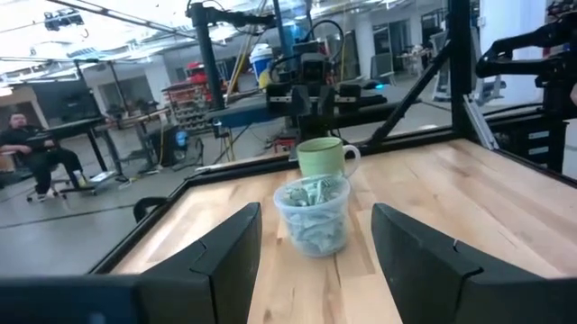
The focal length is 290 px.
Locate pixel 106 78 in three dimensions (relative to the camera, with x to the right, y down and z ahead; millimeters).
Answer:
(-2299, -1100, 3614)

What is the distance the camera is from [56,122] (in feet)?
10.588

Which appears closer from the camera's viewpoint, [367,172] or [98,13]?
[367,172]

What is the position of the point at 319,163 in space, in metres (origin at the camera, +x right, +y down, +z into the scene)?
(0.043, -0.005, 0.436)

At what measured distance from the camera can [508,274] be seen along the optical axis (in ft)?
0.190

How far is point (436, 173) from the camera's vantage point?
1.635ft

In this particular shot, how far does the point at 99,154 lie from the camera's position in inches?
140.36

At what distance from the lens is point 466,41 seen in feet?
1.914

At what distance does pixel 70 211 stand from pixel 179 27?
2442 mm

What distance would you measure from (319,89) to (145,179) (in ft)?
9.868

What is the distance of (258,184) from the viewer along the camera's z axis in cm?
58.5

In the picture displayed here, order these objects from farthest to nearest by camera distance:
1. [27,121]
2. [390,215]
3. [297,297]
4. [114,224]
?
[27,121] > [114,224] > [297,297] > [390,215]

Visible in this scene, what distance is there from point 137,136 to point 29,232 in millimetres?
1579

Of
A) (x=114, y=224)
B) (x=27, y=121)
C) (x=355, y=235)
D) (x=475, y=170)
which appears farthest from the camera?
(x=27, y=121)

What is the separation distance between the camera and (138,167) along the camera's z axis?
3456mm

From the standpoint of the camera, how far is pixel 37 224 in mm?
2561

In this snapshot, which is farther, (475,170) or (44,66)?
(44,66)

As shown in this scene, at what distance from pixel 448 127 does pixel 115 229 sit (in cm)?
232.7

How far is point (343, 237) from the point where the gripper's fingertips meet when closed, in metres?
0.268

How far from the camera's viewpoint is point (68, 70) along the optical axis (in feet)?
11.543

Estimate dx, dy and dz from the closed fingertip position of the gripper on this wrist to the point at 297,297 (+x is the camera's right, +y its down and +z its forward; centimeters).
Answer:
(-0.4, 12.0, 20.0)

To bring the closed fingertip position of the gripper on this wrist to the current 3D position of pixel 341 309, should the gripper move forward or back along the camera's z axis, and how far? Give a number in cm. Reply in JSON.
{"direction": "forward", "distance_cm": 17.7}

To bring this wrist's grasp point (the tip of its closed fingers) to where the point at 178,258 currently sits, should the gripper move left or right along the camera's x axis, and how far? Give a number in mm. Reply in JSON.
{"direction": "left", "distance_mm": 35}

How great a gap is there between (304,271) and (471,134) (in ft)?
1.662

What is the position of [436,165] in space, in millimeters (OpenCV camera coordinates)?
(263, -3, 525)

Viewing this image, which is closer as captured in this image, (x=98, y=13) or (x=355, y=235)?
(x=355, y=235)

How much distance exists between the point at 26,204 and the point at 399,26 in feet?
15.039
